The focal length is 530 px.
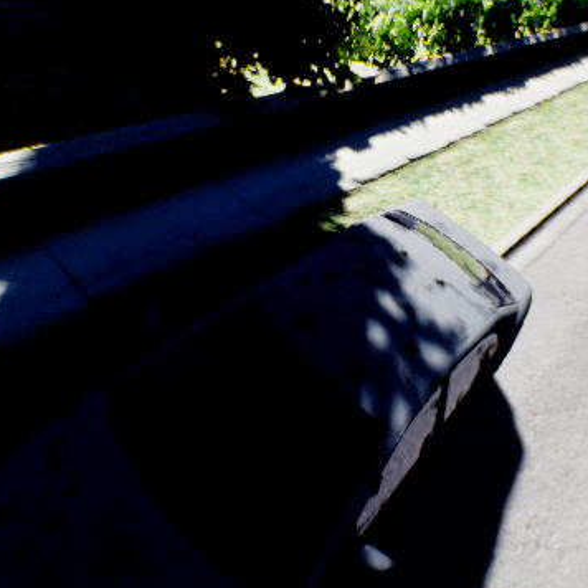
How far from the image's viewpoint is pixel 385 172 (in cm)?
790

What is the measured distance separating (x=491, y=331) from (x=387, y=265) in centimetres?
98

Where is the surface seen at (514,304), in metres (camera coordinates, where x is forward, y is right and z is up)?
(4.71, 2.04, -0.08)

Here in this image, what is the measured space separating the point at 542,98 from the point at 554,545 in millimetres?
10468

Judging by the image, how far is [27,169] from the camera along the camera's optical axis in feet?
17.4

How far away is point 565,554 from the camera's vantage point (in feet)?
15.0

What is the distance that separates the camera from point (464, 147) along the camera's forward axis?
29.6ft

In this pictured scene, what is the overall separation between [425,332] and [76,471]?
229cm

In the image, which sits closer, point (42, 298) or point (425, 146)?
point (42, 298)

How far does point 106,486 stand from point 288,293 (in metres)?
1.53

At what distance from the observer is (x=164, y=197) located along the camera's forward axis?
649 centimetres

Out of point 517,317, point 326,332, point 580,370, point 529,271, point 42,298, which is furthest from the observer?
point 529,271

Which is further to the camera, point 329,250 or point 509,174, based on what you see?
point 509,174

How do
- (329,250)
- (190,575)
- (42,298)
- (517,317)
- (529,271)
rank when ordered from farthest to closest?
(529,271) > (42,298) > (517,317) > (329,250) > (190,575)

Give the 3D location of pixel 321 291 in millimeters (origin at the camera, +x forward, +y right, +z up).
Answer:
(3740, 207, 40)

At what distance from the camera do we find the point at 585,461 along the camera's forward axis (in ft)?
17.2

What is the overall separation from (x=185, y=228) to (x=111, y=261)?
0.92 m

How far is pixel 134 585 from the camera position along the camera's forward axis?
9.80 feet

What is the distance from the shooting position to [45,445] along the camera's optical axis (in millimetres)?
3338

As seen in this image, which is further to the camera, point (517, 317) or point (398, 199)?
point (398, 199)

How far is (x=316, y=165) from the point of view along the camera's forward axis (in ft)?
25.0

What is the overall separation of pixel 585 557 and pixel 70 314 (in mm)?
5028

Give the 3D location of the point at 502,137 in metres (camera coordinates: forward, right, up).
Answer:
(9.64, 4.09, 3.07)
